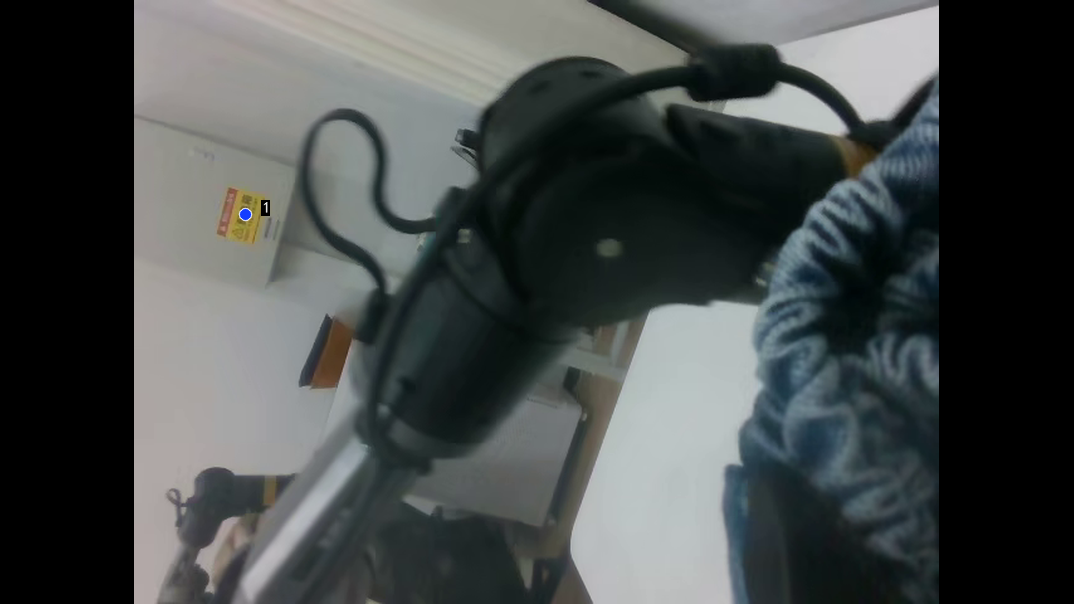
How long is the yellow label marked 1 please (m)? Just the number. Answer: 0.20
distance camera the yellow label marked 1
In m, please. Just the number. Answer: 2.93
